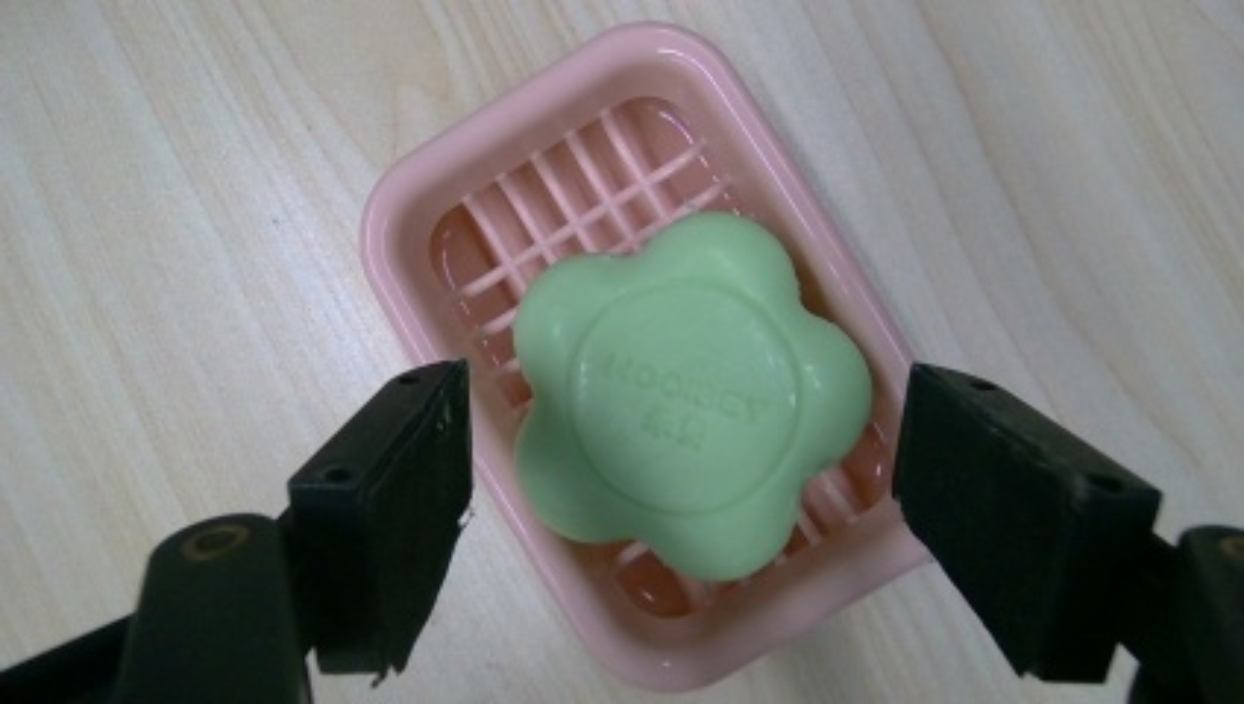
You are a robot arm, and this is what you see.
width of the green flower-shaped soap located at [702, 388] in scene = 56 millimetres
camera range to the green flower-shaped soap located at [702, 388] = 103 millimetres
